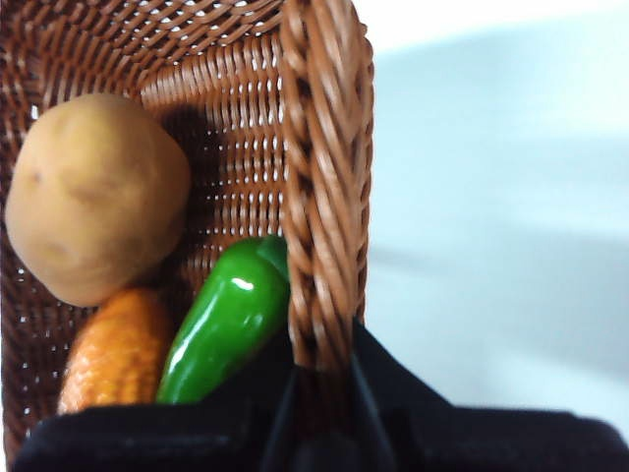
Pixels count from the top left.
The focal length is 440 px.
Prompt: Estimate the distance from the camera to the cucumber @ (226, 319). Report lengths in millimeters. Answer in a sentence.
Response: The cucumber @ (226, 319) has a depth from the camera of 133 mm.

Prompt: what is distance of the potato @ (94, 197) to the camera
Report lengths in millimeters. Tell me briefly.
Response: The potato @ (94, 197) appears at a camera distance of 169 mm.

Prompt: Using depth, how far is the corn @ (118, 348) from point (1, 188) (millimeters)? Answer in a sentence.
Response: The estimated distance from point (1, 188) to the corn @ (118, 348) is 113 mm.

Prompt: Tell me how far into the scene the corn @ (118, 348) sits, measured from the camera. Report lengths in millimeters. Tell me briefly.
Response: The corn @ (118, 348) sits 170 mm from the camera.

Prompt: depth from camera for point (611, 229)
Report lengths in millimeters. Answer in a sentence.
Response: The distance from the camera to point (611, 229) comes out to 231 mm.

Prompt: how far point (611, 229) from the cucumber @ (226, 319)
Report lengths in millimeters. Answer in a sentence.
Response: The distance of point (611, 229) from the cucumber @ (226, 319) is about 206 mm.

